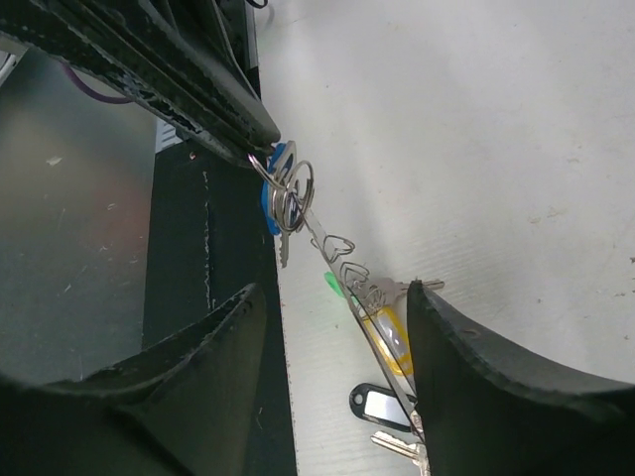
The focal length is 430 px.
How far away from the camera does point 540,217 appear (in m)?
0.27

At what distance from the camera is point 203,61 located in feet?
0.36

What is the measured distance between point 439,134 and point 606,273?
155 mm

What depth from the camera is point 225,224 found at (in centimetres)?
37.8

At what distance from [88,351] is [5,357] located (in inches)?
4.14

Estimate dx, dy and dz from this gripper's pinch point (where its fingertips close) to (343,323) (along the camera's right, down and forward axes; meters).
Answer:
(0.012, 0.041, 0.148)

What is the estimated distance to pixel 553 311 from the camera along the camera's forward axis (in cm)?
24.7

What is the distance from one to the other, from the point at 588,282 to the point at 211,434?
24.3 centimetres

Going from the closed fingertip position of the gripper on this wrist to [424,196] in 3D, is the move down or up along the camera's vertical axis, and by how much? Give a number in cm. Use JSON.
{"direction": "up", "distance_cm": 4.9}

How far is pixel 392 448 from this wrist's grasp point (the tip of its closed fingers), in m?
0.15

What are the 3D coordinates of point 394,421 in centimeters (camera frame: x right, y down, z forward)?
(4.7, 11.3, 25.8)

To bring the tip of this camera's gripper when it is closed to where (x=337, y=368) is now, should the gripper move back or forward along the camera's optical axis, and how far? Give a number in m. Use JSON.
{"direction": "forward", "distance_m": 0.137}

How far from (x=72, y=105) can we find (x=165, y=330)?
1.211ft

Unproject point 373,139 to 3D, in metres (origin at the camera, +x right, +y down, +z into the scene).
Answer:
(0.047, -0.082, 0.355)

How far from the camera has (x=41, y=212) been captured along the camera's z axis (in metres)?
0.49

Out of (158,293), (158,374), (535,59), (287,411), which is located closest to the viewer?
(158,374)

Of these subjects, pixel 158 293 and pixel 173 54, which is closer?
pixel 173 54

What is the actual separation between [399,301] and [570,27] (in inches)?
10.14

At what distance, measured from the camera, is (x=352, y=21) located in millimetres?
426

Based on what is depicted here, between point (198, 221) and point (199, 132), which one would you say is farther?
point (198, 221)

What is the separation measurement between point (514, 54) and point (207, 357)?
1.159 ft

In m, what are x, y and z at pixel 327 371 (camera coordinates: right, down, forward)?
(0.007, 0.090, 0.288)

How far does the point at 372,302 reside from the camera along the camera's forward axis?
11.56 inches

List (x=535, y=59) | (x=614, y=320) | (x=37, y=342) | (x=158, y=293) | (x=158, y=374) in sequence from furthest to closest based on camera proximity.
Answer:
(x=37, y=342) → (x=158, y=293) → (x=535, y=59) → (x=614, y=320) → (x=158, y=374)

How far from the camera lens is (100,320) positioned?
38.9 cm

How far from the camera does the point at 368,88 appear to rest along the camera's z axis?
381mm
